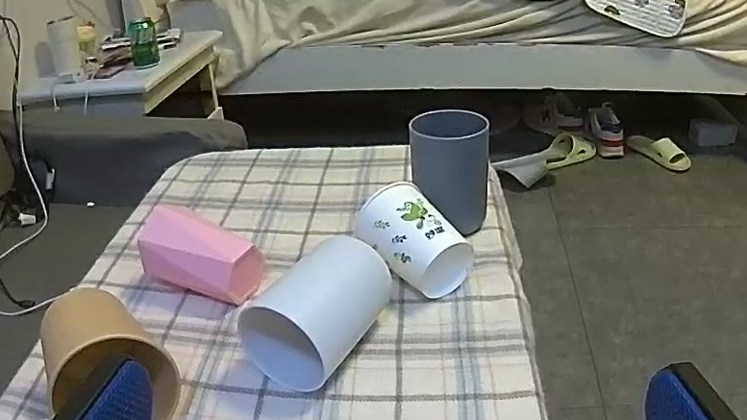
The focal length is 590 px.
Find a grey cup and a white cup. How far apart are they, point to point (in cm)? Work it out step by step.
Grey cup: pixel (448, 140), depth ≈ 49.8 cm
White cup: pixel (400, 223), depth ≈ 46.4 cm
Offset across the image ≈ 7.9 cm
Depth offset = 49.8 - 46.4 = 3.4 cm
Straight-line distance = √(offset across the image² + depth offset²) = √(7.9² + 3.4²) = 8.6 cm
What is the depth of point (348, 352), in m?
0.387
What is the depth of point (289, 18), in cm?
166.9
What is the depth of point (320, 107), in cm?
198.7
